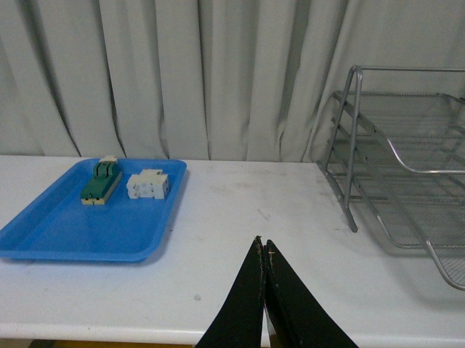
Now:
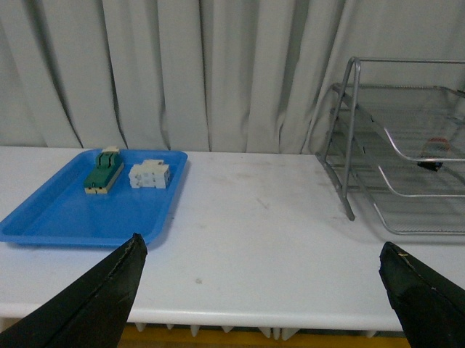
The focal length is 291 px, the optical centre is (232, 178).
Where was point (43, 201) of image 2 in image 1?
[39, 213]
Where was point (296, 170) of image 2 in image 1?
[297, 179]
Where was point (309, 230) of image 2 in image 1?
[311, 242]
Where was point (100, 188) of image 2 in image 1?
[97, 199]
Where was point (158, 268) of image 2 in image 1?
[155, 284]
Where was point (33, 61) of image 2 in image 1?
[29, 69]
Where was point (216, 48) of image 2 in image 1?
[215, 57]
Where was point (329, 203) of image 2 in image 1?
[331, 214]
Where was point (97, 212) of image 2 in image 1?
[94, 224]
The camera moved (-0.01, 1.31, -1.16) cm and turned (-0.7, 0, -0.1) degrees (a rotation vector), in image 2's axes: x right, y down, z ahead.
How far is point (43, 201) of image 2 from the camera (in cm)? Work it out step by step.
Same point in image 1: (39, 213)
Lens distortion: small
Without the rotation = (39, 213) rotated by (0.7, 0, 0.1) degrees = (39, 209)
Parallax in y = 209 - 201 = 8 px, too small to triangulate
Depth by eye ≈ 54.1 cm
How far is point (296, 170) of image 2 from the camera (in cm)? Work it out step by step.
Same point in image 1: (297, 179)
Lens distortion: small
Without the rotation = (297, 179) rotated by (0.7, 0, 0.1) degrees = (297, 176)
Parallax in y = 176 - 170 = 6 px, too small to triangulate
Depth by eye ≈ 69.3 cm
